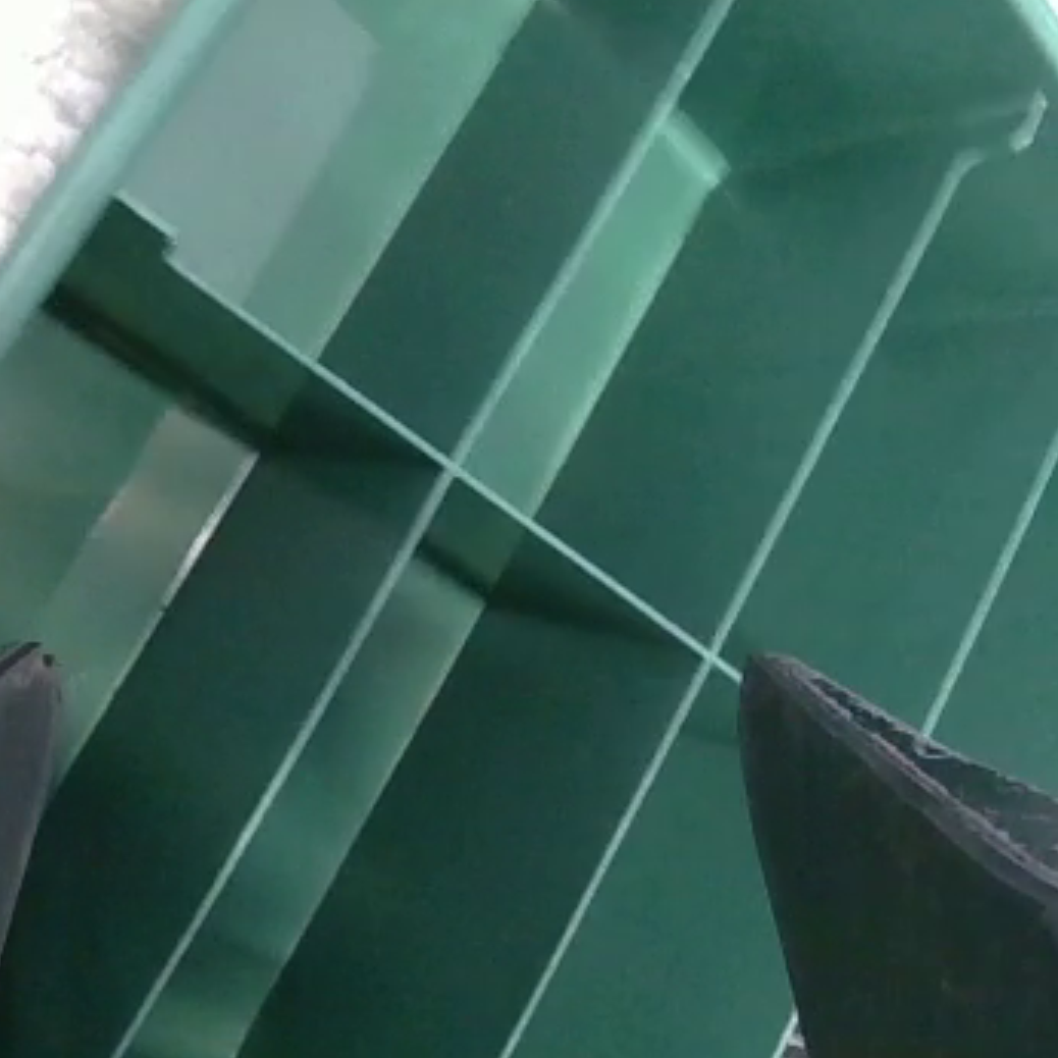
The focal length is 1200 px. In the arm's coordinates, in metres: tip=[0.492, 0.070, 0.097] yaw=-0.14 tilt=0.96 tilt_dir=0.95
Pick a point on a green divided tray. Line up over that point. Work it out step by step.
Green divided tray: pixel (625, 273)
Going straight down, the gripper lands at: (275, 637)
Error right in the picture ≈ 0.102 m
Error up in the picture ≈ 0.067 m
Picture right, in the arm's axes = (cos(yaw), sin(yaw)) = (cos(-0.14), sin(-0.14)) = (0.990, -0.140)
Picture up, in the arm's axes = (-sin(yaw), cos(yaw)) = (0.140, 0.990)
Move = error right × picture right + error up × picture up = 0.102 × (0.990, -0.140) + 0.067 × (0.140, 0.990) = (0.110, 0.052) m
Target = tip + move = (0.492, 0.070) + (0.110, 0.052) = (0.602, 0.122) m
Length of the move = √(0.110² + 0.052²) = 0.122 m
Lined up already (within 0.02 m)? 0.122 ≥ 0.02, so no
